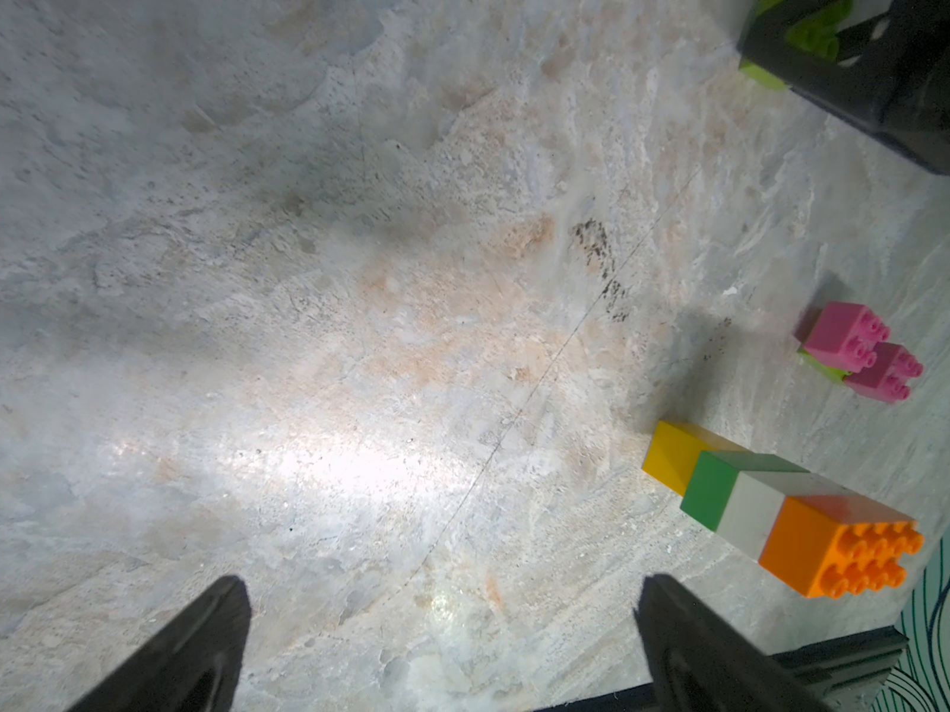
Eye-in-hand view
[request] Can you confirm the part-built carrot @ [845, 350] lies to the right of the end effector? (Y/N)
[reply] Y
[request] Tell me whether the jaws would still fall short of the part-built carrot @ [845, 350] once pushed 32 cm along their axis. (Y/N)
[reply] N
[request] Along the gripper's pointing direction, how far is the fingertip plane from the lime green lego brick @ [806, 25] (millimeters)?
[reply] Around 155 mm
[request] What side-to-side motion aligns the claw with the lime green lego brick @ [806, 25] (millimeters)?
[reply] Right by 158 mm
